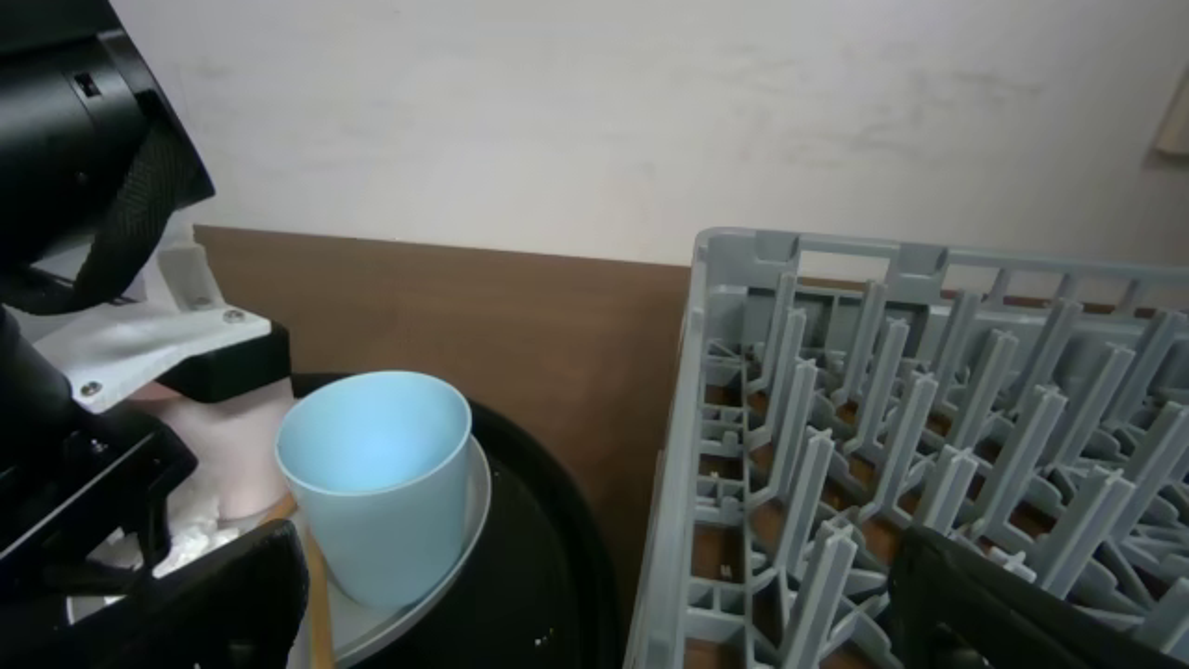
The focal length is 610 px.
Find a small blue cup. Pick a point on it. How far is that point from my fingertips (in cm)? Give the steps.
Where the fingertips would meet: pixel (587, 554), depth ~ 9.5 cm
Small blue cup: pixel (374, 435), depth ~ 27.7 cm
Ahead = object depth - fingertip depth = 27.7 - 9.5 = 18.2 cm
Right of the fingertips ~ -9.9 cm
Down from the fingertips ~ 1.3 cm
Distance = sqrt(ahead**2 + right**2 + down**2) = sqrt(18.2**2 + (-9.9)**2 + 1.3**2) = 20.8 cm
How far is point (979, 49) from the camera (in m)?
0.49
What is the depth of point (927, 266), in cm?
40.7
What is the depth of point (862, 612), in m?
0.25
